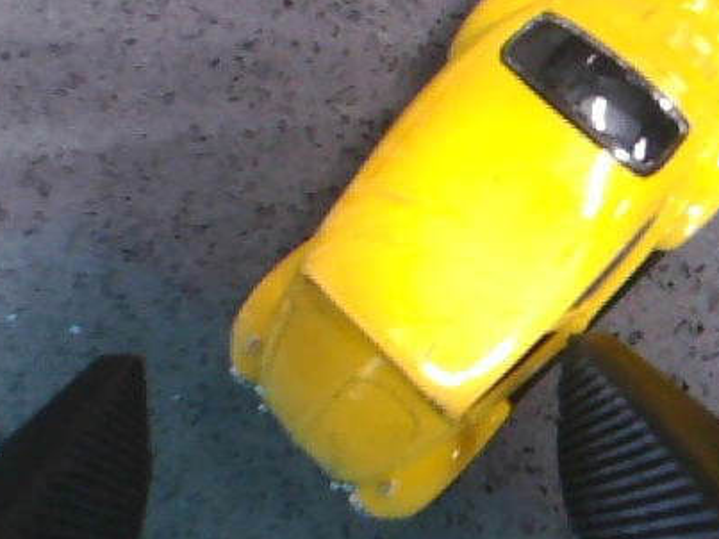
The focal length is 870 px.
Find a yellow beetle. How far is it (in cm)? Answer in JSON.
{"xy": [614, 88], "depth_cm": 12.8}
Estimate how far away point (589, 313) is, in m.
0.144
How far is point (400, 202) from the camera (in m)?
0.136
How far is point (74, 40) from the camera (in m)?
0.217
